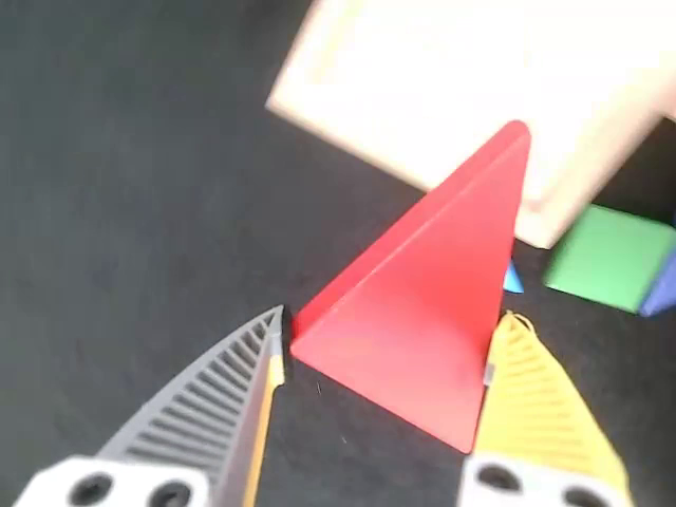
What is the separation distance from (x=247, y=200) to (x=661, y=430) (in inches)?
8.37

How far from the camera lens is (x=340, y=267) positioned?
0.679 ft

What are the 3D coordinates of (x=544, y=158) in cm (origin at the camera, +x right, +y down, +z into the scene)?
(8.1, -3.3, 18.0)

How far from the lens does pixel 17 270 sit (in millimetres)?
228

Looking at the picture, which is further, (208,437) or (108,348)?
(108,348)

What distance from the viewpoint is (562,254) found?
0.188m

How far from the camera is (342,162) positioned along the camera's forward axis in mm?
190

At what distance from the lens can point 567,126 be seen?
175mm

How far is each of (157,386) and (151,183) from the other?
0.105 meters

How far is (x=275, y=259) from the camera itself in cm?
20.9

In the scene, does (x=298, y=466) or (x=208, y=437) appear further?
(x=298, y=466)

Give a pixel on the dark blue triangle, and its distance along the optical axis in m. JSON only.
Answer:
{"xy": [661, 288], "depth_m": 0.186}

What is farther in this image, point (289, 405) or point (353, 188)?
point (289, 405)

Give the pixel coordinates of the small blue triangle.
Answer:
[512, 280]

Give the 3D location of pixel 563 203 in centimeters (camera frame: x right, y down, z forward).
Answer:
(8.8, -1.7, 18.0)

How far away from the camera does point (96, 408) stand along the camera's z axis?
25.3 cm

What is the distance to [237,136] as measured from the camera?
0.191 m

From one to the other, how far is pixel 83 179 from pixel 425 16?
0.498 ft

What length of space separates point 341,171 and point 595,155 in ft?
0.305
